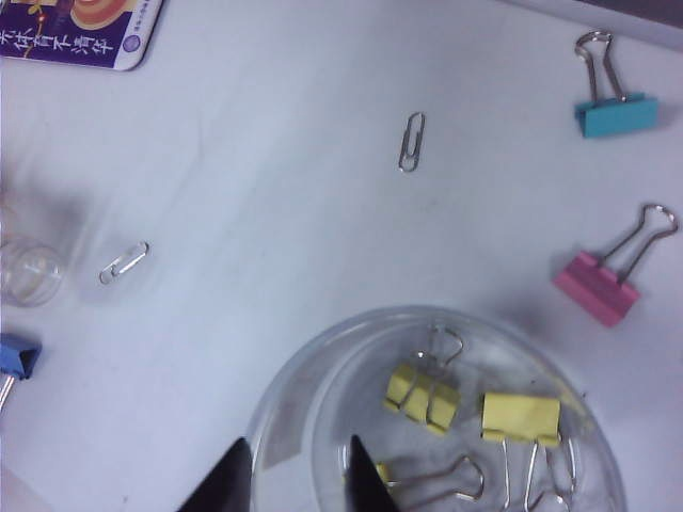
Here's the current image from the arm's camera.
Compared with the table at (266, 159), is the point at (425, 449) closer to the camera? Return a boolean.
true
Compared with the purple card at (76, 28), is the box at (352, 330) closer to the camera? Return a boolean.
true
Compared with the point at (499, 412), is the point at (337, 17) closer to the camera? Return a boolean.
false
Compared with the point at (28, 44), is the point at (505, 73) closer to the camera? Return a boolean.
true
Compared with the point at (336, 73), is the point at (508, 165) closer to the camera? Return a boolean.
true
What distance separates the teal clip at (614, 112) from the camera, in mm?
185 mm
Give me the depth of the pink clip at (598, 284). (in mm)
177 mm
How long would a straight line from the teal clip at (614, 112) to the box at (352, 330) be, in mm?
132 mm
